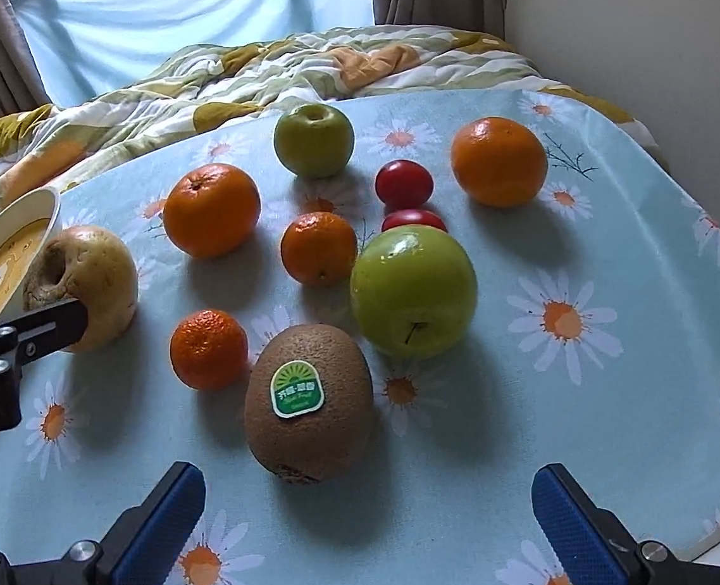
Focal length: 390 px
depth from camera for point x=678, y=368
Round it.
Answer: 15 centimetres
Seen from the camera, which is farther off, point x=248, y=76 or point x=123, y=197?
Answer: point x=248, y=76
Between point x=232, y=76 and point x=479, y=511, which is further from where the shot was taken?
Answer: point x=232, y=76
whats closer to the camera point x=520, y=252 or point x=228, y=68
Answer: point x=520, y=252
